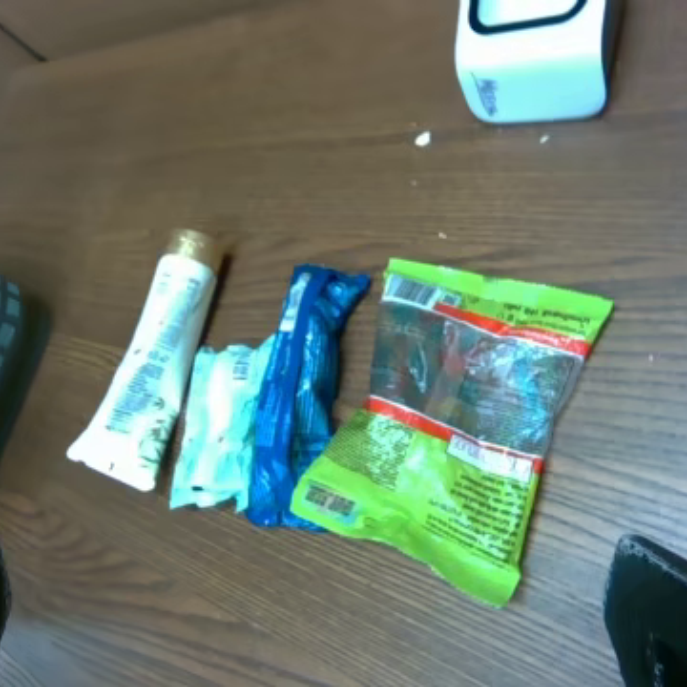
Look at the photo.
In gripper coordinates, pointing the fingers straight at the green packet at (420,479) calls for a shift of 6.5 centimeters right and 14.7 centimeters down.
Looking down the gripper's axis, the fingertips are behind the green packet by 21.6 centimeters.
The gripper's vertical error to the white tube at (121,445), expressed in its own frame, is 20.4 centimeters down.
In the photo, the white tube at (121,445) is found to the left of the gripper.
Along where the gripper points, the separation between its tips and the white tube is 33.4 centimeters.
